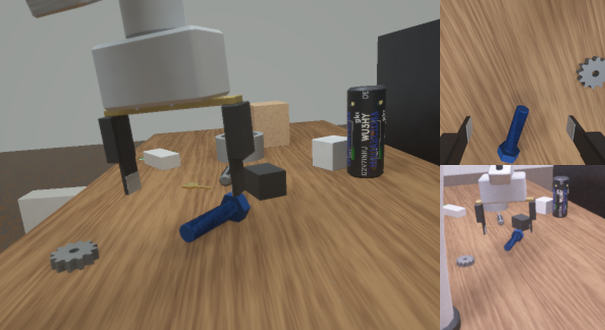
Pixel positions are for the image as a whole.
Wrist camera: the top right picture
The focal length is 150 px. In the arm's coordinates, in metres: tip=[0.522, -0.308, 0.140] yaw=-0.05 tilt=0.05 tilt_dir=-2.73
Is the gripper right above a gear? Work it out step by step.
Gear: at (598, 74)
Where the gripper would land: (519, 99)
Gap right in the picture ≈ 0.107 m
Gap up in the picture ≈ 0.045 m
Picture right, in the arm's axes = (cos(yaw), sin(yaw)) = (cos(-0.05), sin(-0.05)) = (0.999, -0.050)
Picture up, in the arm's axes = (-sin(yaw), cos(yaw)) = (0.050, 0.999)
Move = gap right · picture right + gap up · picture up = 0.107 · (0.999, -0.050) + 0.045 · (0.050, 0.999) = (0.109, 0.040) m
New position = tip + move = (0.522, -0.308) + (0.109, 0.040) = (0.631, -0.268) m
Length of the move = √(0.109² + 0.040²) = 0.116 m
Lined up (within 0.02 m)? 0.116 ≥ 0.02, so no
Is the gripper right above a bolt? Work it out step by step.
Bolt: at (513, 136)
Where the gripper would land: (519, 99)
Gap right in the picture ≈ -0.008 m
Gap up in the picture ≈ -0.048 m
Picture right, in the arm's axes = (cos(yaw), sin(yaw)) = (cos(-0.05), sin(-0.05)) = (0.999, -0.050)
Picture up, in the arm's axes = (-sin(yaw), cos(yaw)) = (0.050, 0.999)
Move = gap right · picture right + gap up · picture up = -0.008 · (0.999, -0.050) + (-0.048) · (0.050, 0.999) = (-0.010, -0.048) m
New position = tip + move = (0.522, -0.308) + (-0.010, -0.048) = (0.512, -0.356) m
Length of the move = √((-0.010)² + (-0.048)²) = 0.049 m
Lined up (within 0.02 m)? 0.049 ≥ 0.02, so no
